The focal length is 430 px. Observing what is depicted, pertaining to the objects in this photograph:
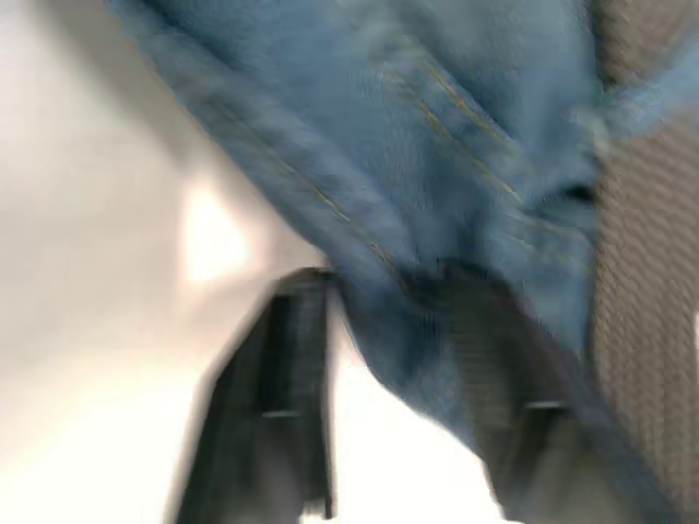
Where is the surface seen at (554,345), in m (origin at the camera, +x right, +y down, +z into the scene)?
(0.033, 0.014, 0.068)

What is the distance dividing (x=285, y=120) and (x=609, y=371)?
0.130 metres

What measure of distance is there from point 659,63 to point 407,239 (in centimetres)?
10.6

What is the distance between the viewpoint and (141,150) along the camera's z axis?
129 mm

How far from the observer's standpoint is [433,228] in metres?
0.108

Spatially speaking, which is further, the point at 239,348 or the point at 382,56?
the point at 382,56

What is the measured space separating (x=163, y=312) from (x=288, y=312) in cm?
7.5

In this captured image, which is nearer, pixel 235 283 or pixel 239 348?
pixel 239 348

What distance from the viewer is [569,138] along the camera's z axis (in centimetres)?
13.2

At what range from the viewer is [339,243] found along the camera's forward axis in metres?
0.100

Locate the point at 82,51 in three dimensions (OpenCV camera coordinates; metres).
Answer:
(-0.078, -0.061, 0.124)

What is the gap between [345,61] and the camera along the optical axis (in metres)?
0.109

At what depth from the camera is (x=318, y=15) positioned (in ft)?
0.343

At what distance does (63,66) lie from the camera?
12.3cm

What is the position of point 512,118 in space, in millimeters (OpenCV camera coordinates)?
(47, -40, 121)

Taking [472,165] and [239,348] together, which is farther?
[472,165]

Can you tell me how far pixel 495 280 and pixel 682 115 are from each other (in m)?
0.103

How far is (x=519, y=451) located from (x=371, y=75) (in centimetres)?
9.2

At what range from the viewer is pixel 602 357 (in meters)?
0.140

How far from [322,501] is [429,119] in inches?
3.64

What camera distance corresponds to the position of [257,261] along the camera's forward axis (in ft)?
0.456
